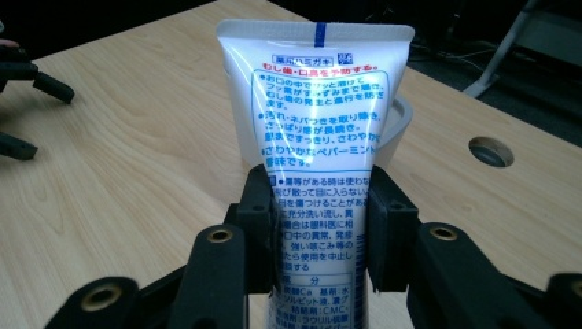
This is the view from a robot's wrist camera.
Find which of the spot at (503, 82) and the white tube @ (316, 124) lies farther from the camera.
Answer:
The spot at (503, 82)
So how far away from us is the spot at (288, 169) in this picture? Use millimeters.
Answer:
82 millimeters
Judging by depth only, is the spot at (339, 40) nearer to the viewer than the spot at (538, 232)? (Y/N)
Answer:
Y
